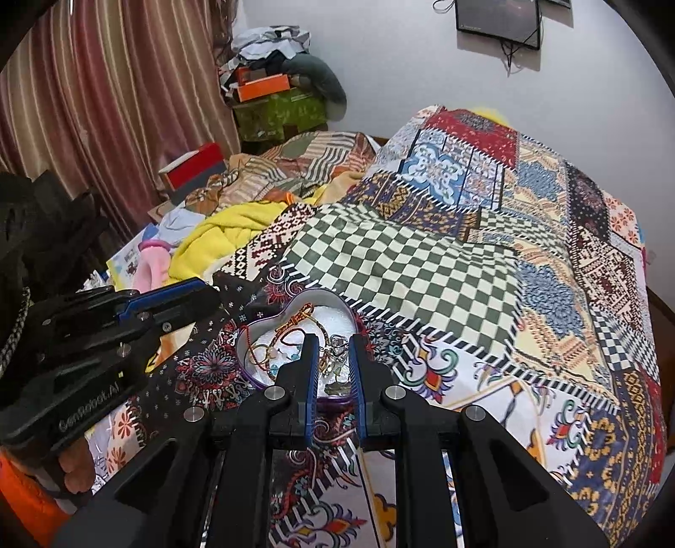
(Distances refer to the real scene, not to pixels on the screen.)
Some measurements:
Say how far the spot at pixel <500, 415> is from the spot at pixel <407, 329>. They're about 10.9 cm apart.
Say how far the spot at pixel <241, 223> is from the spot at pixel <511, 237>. They're about 43.7 cm apart.
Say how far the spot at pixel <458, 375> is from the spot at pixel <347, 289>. They're about 13.2 cm apart.
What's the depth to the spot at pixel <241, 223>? The depth is 42.8 cm.
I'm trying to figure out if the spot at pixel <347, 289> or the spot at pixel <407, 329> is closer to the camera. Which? Pretty sure it's the spot at pixel <407, 329>.
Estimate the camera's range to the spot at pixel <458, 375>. Around 17.1 cm.
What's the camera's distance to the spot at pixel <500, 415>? Around 14.7 cm.
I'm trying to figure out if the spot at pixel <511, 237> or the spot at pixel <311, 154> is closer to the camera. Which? The closer one is the spot at pixel <511, 237>.
